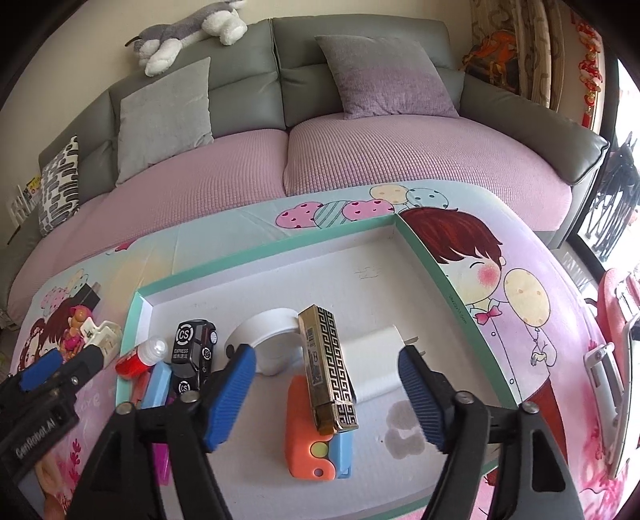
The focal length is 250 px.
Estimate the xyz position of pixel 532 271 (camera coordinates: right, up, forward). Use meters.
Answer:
(0.224, 0.012, 0.195)

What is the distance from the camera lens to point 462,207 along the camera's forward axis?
276 mm

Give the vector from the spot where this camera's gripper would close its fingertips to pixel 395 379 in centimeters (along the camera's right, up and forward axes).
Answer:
(4.4, -2.4, 1.2)

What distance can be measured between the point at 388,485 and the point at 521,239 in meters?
0.297

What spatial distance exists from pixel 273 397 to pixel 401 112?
31.75 inches

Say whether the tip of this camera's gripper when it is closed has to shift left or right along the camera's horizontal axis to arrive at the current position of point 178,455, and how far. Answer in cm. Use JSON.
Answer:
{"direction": "left", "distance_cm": 4.0}

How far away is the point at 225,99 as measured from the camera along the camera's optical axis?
0.637 meters

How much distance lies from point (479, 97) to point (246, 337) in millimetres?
1107

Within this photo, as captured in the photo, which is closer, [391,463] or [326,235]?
[391,463]

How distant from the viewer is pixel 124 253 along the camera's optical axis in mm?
315

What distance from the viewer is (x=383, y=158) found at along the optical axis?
40.2 centimetres

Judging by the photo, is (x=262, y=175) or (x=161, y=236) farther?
(x=262, y=175)

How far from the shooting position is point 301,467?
115 millimetres

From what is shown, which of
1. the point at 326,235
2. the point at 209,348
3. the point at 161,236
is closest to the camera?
the point at 209,348

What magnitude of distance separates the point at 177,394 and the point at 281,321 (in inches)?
4.25

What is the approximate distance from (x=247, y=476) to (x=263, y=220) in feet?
0.918

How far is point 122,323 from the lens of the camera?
22.2cm

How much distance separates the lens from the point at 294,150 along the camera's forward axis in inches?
20.83

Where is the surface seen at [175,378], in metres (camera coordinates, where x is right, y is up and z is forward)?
(-0.117, -0.076, 0.158)

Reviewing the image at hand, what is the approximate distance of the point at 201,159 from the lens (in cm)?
53.2

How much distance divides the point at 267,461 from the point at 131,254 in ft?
1.197

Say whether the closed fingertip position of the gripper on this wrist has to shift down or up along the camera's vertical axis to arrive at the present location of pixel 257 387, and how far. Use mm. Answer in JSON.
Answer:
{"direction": "down", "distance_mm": 43}

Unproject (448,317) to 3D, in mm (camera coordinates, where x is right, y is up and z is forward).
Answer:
(100, -28, 179)

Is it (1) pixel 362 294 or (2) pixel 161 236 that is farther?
(2) pixel 161 236

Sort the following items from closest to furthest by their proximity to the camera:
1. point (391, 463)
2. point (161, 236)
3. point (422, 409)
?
point (422, 409)
point (391, 463)
point (161, 236)

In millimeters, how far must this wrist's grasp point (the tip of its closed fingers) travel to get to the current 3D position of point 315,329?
21

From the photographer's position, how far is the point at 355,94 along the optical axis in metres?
0.564
